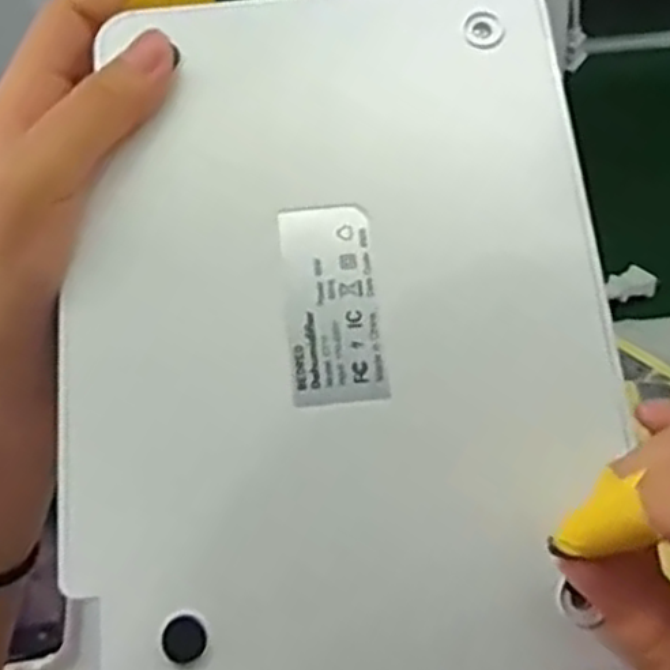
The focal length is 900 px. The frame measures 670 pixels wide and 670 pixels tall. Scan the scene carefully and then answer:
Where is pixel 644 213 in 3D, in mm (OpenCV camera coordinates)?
(256, -102, 736)

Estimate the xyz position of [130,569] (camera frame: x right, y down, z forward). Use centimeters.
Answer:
(-5.0, 5.6, 22.0)

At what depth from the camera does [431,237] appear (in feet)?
0.790

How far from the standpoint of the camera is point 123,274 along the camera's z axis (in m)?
0.234

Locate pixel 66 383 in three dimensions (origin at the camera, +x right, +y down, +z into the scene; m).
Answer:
(-0.069, 0.012, 0.230)

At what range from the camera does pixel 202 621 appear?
214 mm

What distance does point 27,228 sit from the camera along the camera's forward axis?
227 mm

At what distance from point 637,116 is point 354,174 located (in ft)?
2.139

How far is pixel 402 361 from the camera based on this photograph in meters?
0.232

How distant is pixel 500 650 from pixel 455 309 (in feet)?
0.274

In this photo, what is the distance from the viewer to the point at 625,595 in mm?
198

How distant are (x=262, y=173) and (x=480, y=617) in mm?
126

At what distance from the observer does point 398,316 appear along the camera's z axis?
235 mm

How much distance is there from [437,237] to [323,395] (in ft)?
0.174

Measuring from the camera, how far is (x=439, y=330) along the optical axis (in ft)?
0.767

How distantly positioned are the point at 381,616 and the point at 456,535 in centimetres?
2.6

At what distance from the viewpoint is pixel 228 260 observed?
23.5cm

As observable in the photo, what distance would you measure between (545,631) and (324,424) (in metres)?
0.071
